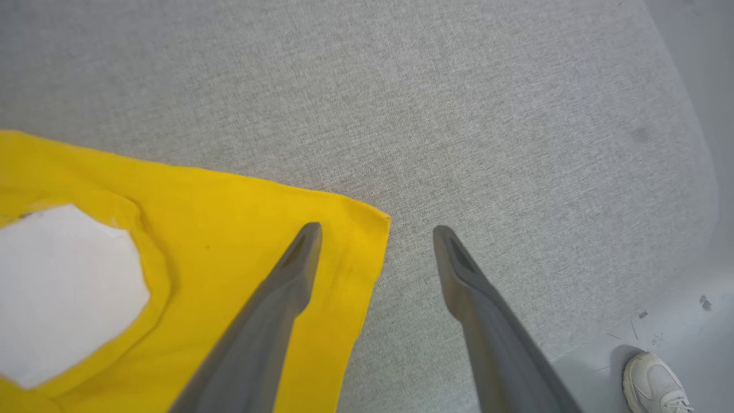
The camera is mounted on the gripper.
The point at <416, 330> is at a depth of 5in.
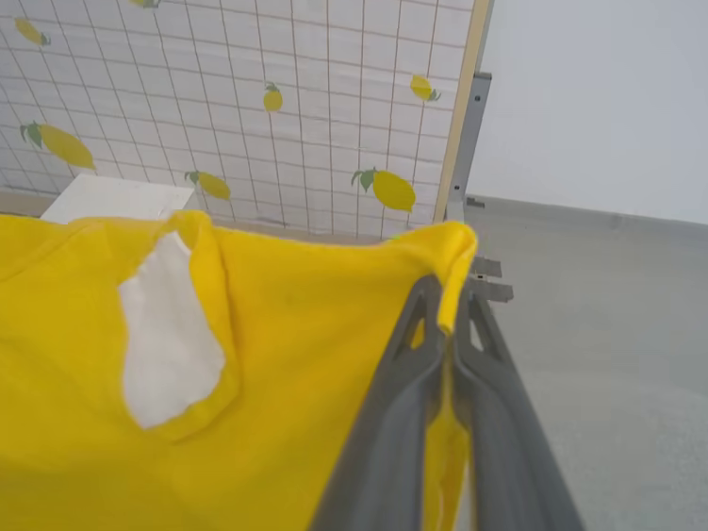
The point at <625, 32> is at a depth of 28in.
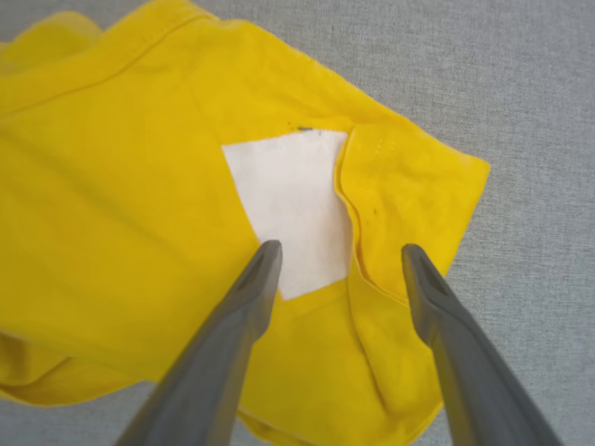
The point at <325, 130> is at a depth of 5in.
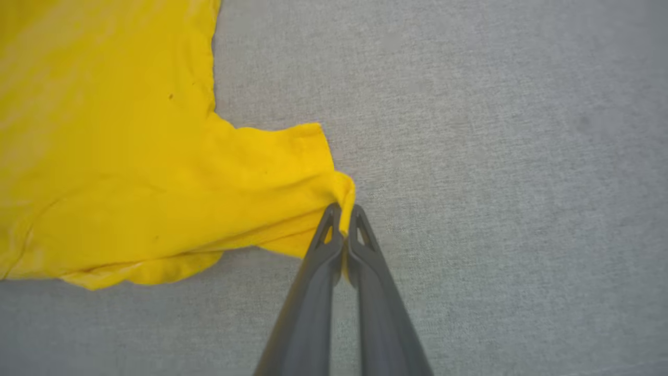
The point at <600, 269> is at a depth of 5in.
